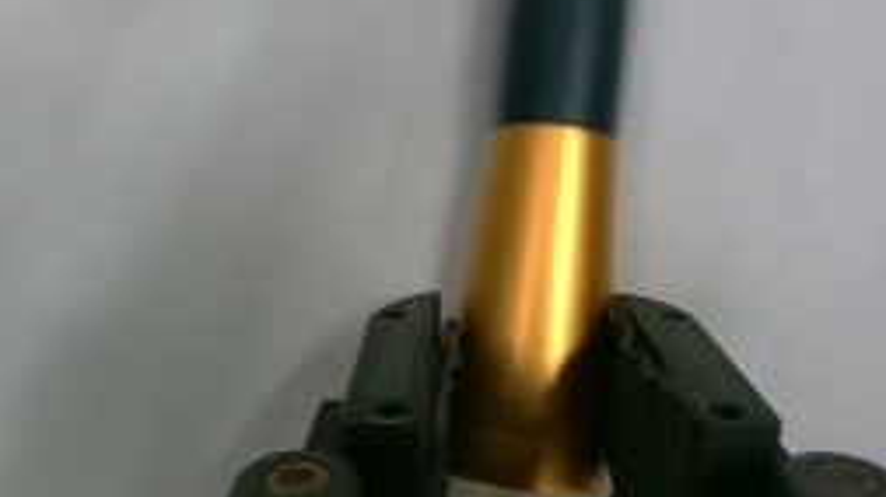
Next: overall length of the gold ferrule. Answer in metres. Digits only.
0.04

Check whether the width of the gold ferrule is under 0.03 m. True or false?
true

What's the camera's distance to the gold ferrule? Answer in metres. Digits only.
0.09

